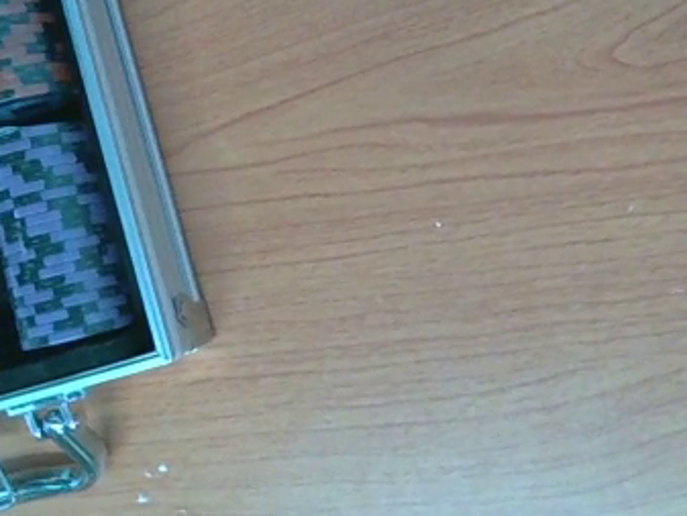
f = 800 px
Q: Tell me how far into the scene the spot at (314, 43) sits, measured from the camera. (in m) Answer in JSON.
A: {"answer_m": 0.263}
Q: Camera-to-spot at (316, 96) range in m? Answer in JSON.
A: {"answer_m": 0.265}
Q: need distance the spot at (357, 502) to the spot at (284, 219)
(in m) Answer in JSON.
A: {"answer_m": 0.098}
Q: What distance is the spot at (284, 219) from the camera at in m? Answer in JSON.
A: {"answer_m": 0.272}
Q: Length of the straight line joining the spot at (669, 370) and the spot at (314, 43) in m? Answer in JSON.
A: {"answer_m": 0.151}
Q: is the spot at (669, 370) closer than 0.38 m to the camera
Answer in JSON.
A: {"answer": true}
